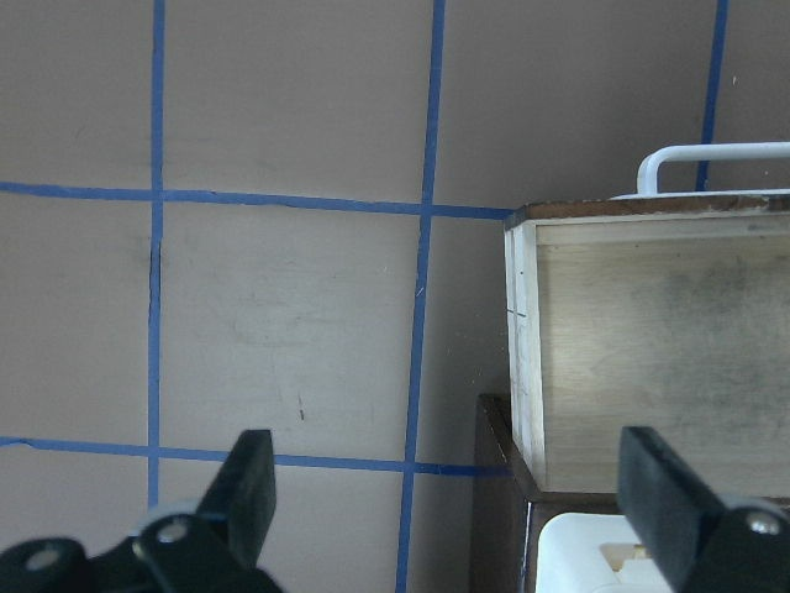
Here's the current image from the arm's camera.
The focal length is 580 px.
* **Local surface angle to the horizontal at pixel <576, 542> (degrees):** 88
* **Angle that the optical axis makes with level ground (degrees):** 84
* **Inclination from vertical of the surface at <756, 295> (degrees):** 84
